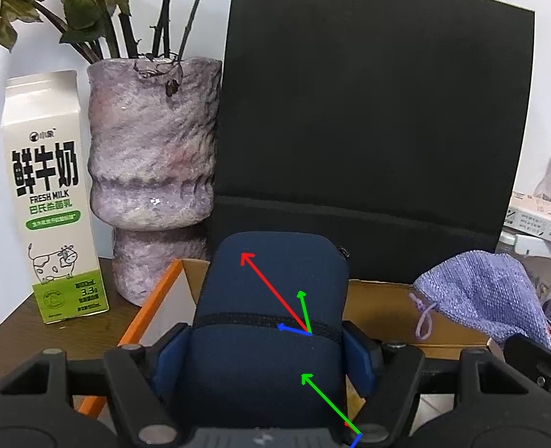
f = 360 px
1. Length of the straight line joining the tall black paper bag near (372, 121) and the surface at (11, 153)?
Roughly 297 millimetres.
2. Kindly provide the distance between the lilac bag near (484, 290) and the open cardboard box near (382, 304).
Roughly 140 millimetres.
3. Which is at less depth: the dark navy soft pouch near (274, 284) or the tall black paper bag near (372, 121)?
The dark navy soft pouch.
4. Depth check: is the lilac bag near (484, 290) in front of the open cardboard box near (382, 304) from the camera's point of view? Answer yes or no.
Yes.
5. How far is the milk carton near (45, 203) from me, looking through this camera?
Roughly 268 millimetres.
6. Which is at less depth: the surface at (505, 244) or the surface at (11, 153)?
The surface at (11, 153).
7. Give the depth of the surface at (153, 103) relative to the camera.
Roughly 264 millimetres.
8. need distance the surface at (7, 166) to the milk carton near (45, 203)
Roughly 50 millimetres.
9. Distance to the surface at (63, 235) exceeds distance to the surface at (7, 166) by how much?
Roughly 49 millimetres.
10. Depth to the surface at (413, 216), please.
Roughly 289 millimetres.
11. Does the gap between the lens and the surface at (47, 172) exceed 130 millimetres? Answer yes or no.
Yes.
